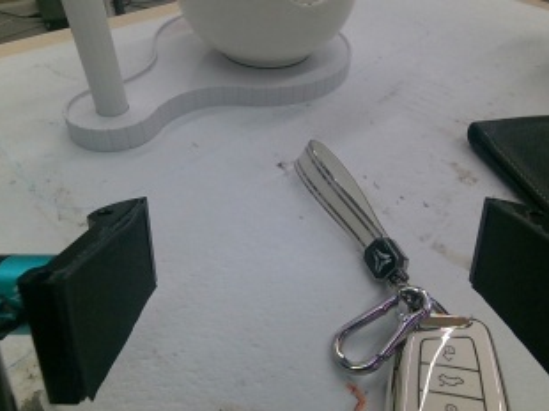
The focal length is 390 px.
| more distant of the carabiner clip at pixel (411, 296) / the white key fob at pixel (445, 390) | carabiner clip |
